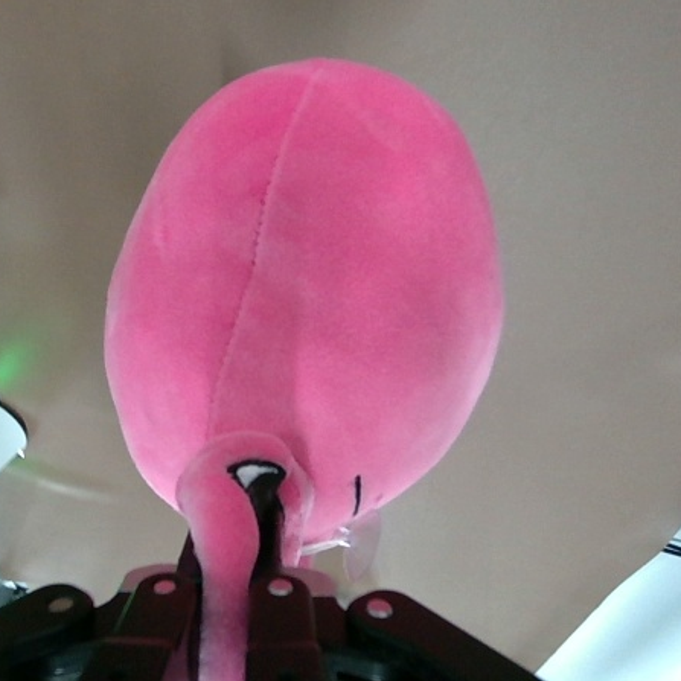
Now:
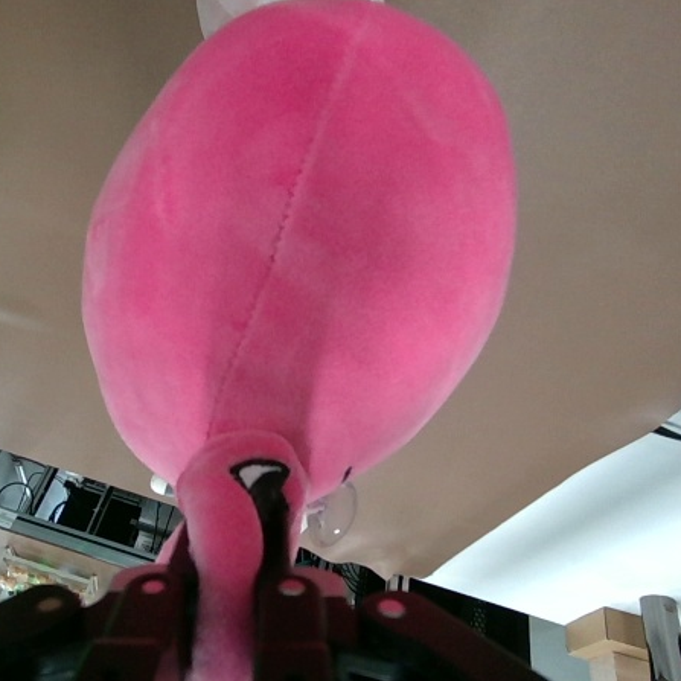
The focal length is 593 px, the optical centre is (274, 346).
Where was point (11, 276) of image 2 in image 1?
[89, 462]
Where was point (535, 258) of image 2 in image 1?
[504, 415]
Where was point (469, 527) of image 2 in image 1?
[529, 654]
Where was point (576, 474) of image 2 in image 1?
[611, 594]
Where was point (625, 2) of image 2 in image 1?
[506, 246]
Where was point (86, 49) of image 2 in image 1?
hidden
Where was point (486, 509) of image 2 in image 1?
[539, 634]
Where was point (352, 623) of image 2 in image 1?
on the gripper
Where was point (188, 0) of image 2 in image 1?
hidden
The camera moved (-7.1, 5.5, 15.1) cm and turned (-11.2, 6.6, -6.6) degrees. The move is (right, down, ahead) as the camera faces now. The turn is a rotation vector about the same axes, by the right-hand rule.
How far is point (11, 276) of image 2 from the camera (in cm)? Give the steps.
Match in image 1: (89, 462)
Lens distortion: small
Without the rotation = (89, 462) rotated by (11.2, -6.6, 6.6) degrees = (9, 321)
Disparity in y = 321 − 276 = 45 px
Pixels from centre = 321 − 346 = -25 px
Depth = (focal length × move down − pixels from centre × move ahead) / disparity = (593 × 5.5 − (-25) × 15.1) / 45 = (3261.5 − (-377.5)) / 45 = 3639 / 45 = 80.9 cm
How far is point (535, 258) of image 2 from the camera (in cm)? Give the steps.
Match in image 1: (504, 415)
Lens distortion: small
Without the rotation = (504, 415) rotated by (11.2, -6.6, 6.6) degrees = (425, 319)
Disparity in x = 425 − 535 = -110 px
Pixels from centre = 425 − 274 = 151 px
Depth = (focal length × move right − pixels from centre × move ahead) / disparity = (593 × (-7.1) − 151 × 15.1) / (-110) = (-4210.3 − 2280.1) / (-110) = -6490.4 / (-110) = 59.0 cm
